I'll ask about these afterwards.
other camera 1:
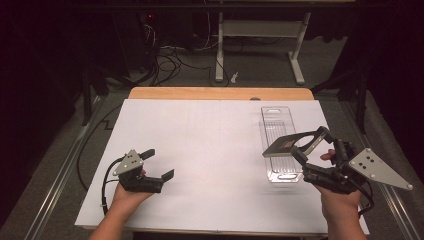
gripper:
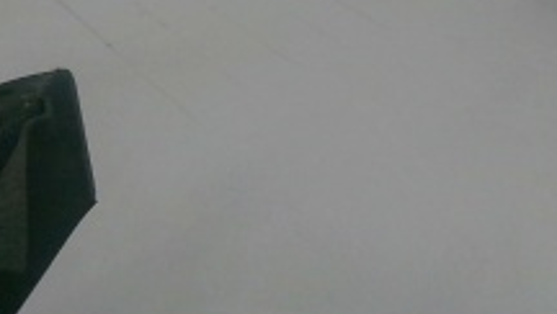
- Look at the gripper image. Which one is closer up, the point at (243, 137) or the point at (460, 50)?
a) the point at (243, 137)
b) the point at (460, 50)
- a)
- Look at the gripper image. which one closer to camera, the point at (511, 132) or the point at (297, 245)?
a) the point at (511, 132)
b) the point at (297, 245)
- b)
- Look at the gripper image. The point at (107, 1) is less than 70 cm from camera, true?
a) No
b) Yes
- b)
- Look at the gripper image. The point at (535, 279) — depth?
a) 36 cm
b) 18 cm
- b)
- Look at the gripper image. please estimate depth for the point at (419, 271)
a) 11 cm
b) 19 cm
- b)
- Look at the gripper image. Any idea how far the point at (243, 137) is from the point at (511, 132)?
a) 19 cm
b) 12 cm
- b)
